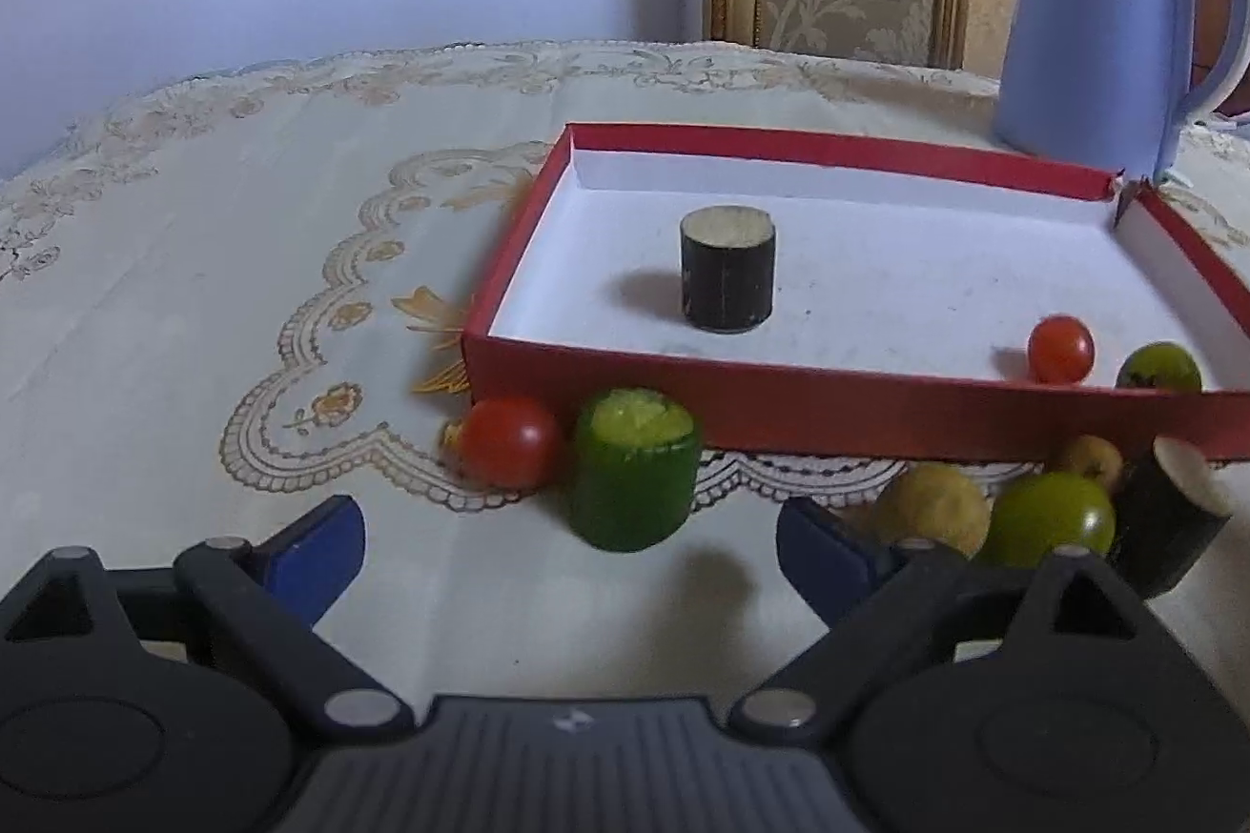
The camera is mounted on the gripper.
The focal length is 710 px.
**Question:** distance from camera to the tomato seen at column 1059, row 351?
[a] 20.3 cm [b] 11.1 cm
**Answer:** [a]

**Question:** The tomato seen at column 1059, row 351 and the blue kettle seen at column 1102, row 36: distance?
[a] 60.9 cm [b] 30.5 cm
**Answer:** [b]

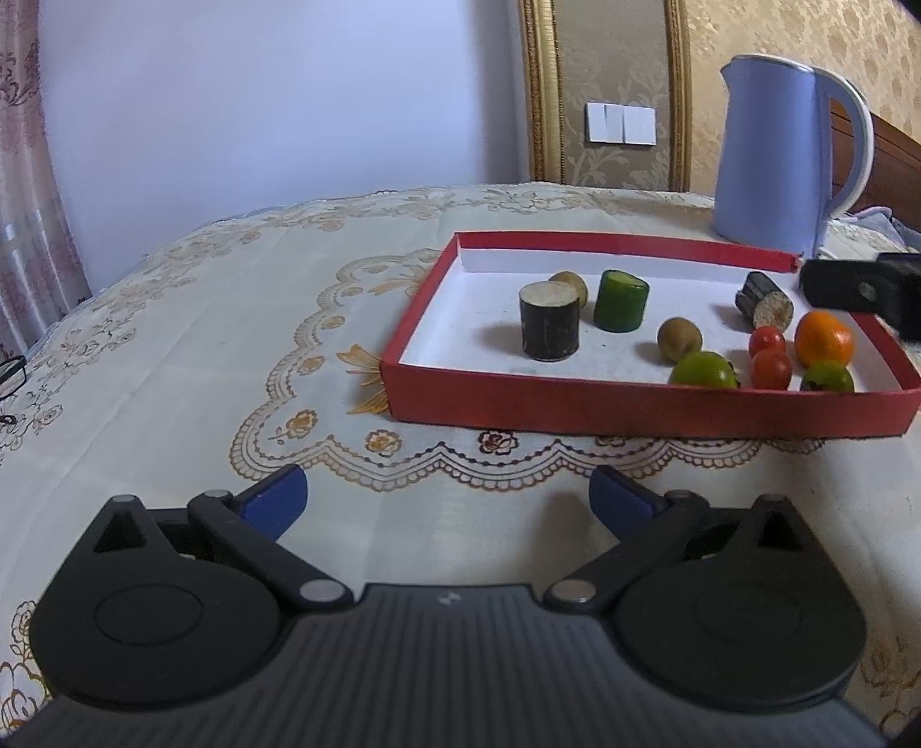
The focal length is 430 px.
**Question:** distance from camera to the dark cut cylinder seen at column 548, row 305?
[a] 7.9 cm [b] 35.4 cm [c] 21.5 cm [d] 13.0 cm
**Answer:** [c]

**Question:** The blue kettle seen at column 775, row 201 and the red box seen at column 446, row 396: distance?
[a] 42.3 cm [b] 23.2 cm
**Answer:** [a]

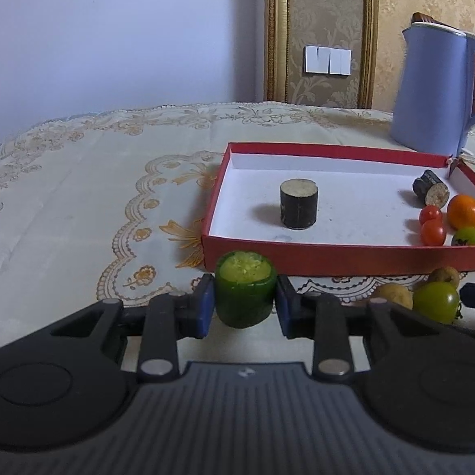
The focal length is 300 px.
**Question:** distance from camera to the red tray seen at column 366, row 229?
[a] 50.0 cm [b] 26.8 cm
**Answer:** [b]

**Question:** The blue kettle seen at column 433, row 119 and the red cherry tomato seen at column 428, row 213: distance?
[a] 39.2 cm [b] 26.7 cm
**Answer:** [b]

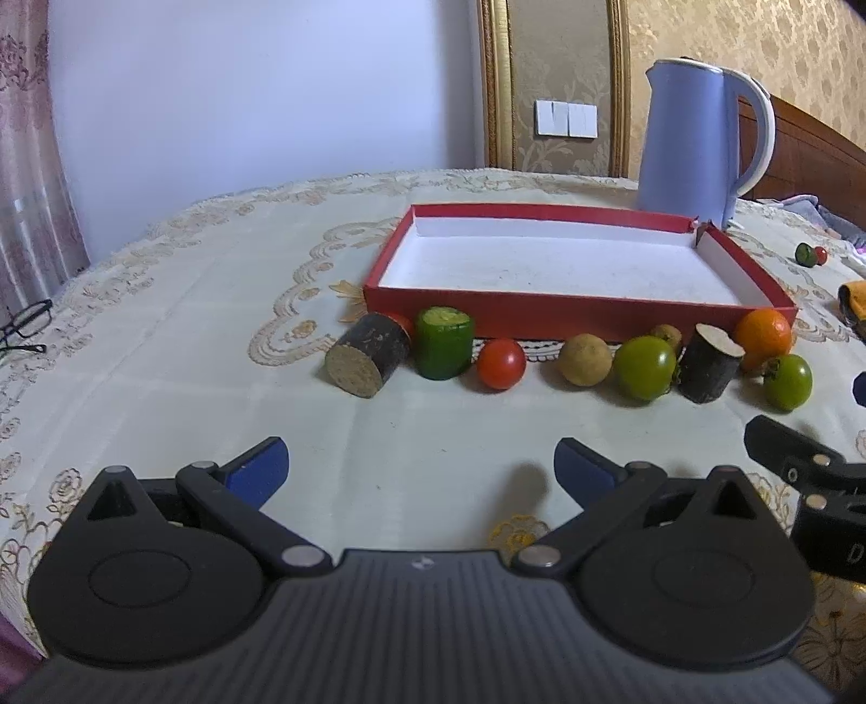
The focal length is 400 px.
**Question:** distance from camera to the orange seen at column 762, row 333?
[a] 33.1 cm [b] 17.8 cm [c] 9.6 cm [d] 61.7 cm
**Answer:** [b]

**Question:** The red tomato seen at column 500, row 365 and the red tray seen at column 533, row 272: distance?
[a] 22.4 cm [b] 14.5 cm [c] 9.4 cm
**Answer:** [b]

